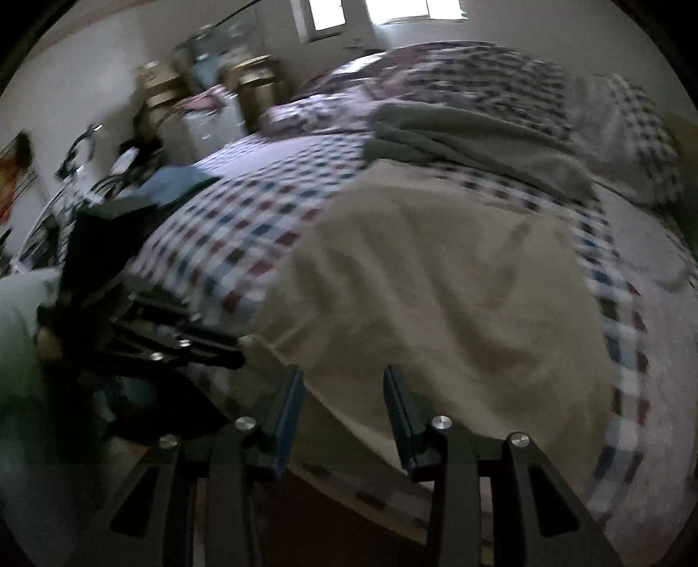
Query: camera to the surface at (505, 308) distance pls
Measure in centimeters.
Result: 16.9
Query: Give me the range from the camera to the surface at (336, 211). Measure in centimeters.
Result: 24.4
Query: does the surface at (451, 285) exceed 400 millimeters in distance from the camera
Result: Nope.
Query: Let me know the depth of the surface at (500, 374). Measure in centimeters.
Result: 14.6
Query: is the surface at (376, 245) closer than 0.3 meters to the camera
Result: Yep.
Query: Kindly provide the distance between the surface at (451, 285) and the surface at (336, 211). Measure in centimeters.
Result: 12.6
